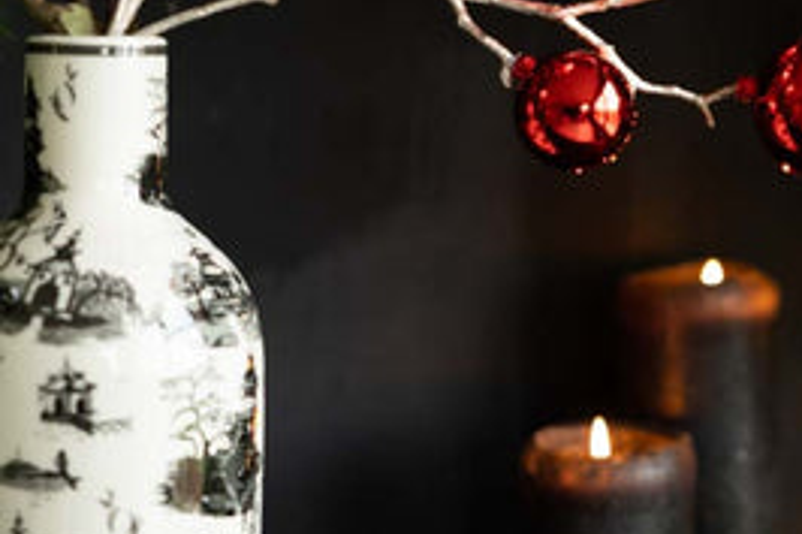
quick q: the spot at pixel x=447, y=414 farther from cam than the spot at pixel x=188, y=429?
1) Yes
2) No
1

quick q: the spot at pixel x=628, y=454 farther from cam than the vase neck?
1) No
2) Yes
2

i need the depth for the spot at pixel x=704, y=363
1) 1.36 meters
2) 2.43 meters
1

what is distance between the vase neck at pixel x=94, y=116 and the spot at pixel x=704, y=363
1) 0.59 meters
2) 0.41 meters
2

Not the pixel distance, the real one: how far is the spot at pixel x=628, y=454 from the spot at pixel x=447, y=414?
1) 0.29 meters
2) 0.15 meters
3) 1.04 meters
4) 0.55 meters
2

